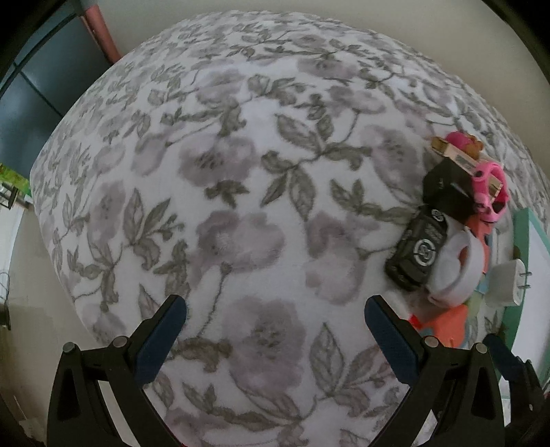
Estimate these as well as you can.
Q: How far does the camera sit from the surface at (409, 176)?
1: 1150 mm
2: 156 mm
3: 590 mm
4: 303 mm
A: 2
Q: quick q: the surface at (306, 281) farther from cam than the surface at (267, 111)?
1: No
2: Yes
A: 1
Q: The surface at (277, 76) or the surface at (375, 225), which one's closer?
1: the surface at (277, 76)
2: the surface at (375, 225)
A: 2
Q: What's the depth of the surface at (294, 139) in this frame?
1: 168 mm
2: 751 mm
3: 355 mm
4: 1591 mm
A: 1
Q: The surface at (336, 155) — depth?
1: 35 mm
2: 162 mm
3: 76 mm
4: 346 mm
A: 2
